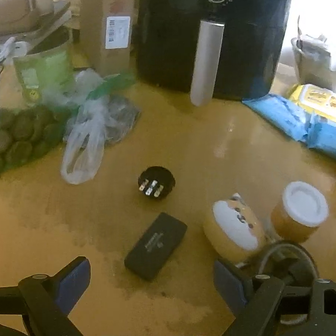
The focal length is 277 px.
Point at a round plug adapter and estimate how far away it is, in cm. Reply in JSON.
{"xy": [156, 183], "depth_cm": 29.9}
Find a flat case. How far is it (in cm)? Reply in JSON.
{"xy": [156, 246], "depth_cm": 25.9}
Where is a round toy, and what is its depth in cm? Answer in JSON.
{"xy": [233, 227], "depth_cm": 24.4}
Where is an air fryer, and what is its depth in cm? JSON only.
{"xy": [214, 23], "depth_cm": 29.8}
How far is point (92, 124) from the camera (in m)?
0.353
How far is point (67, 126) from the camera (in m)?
0.352
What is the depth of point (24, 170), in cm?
33.1
